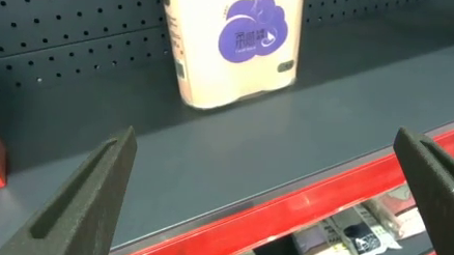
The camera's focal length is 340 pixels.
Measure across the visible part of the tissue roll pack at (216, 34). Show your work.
True size ≈ 15.1 cm
Endpoints: (170, 34), (299, 34)
Size in pixels = 299 - 170 = 129 px
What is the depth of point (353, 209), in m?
0.732
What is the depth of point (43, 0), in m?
0.400
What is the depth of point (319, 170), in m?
0.339
